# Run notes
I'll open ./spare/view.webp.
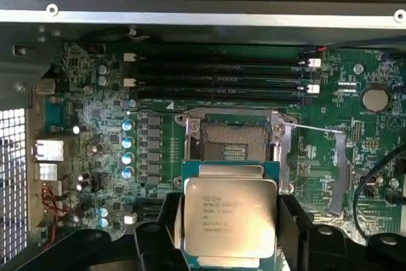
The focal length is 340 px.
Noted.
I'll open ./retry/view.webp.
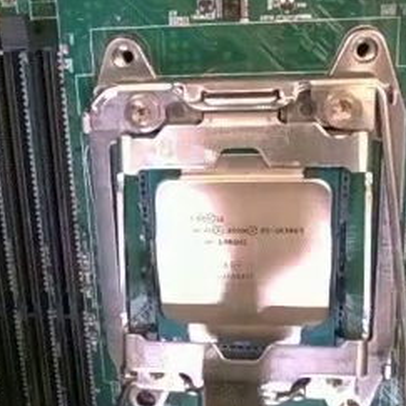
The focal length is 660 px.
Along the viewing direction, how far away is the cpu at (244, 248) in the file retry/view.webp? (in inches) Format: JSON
{"result_in": 6.3}
